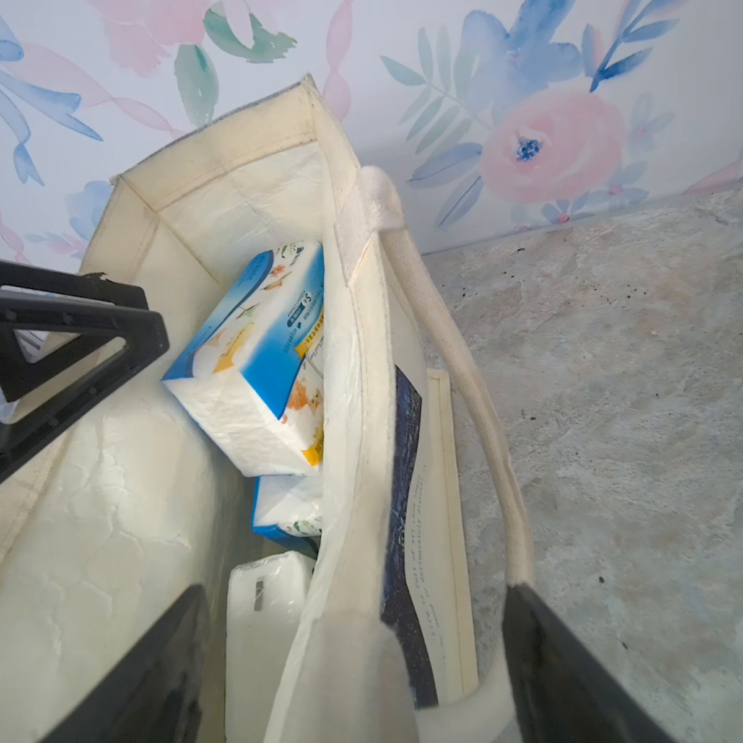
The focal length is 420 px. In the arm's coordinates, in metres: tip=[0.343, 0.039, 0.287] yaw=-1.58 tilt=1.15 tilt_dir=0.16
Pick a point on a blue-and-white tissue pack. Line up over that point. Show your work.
Blue-and-white tissue pack: at (259, 361)
Where the gripper would land: (387, 620)
Gap right in the picture ≈ -0.083 m
Gap up in the picture ≈ 0.129 m
Picture right, in the arm's axes = (cos(yaw), sin(yaw)) = (cos(-1.58), sin(-1.58)) = (-0.009, -1.000)
Picture up, in the arm's axes = (-sin(yaw), cos(yaw)) = (1.000, -0.009)
Move = gap right * picture right + gap up * picture up = -0.083 * (-0.009, -1.000) + 0.129 * (1.000, -0.009) = (0.130, 0.082) m
New position = tip + move = (0.343, 0.039) + (0.130, 0.082) = (0.473, 0.121) m
Length of the move = sqrt(0.130^2 + 0.082^2) = 0.154 m
Lined up before the move (within 0.02 m)? 0.154 >= 0.02, so no
